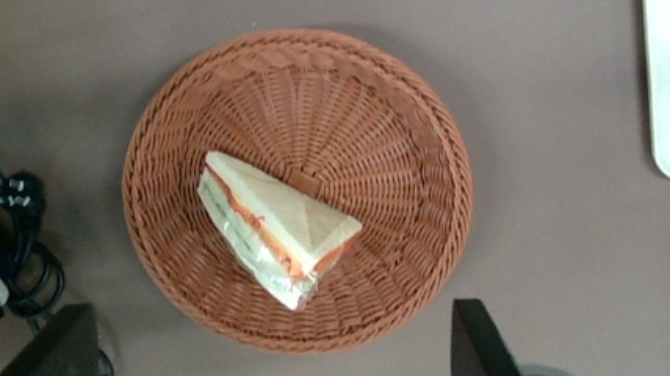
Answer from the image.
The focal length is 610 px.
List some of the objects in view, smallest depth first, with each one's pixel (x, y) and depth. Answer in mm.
wrapped sandwich: [287, 238], 458 mm
brown wicker basket: [335, 116], 533 mm

